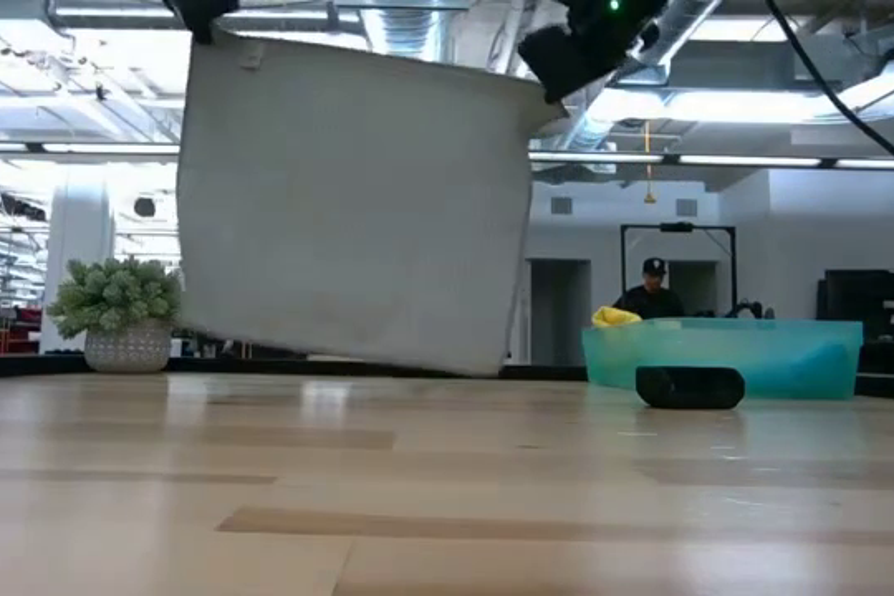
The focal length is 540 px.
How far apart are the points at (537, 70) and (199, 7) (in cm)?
31.0
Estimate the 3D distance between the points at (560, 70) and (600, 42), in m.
0.07
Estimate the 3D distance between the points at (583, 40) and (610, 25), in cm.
2.7
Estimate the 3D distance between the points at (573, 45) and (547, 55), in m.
0.03
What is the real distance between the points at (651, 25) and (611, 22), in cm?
9.4
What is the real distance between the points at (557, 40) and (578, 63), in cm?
2.9
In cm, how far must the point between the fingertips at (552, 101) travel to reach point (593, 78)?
7.5
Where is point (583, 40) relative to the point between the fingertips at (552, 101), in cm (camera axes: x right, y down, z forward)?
0.6, -2.3, -9.6
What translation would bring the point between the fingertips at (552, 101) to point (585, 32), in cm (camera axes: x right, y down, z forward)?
0.8, -3.1, -9.7
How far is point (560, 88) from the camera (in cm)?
48.7
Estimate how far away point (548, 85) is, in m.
0.49
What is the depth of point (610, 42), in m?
0.51
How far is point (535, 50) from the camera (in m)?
0.48
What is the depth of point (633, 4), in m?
0.47
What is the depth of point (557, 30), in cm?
49.5
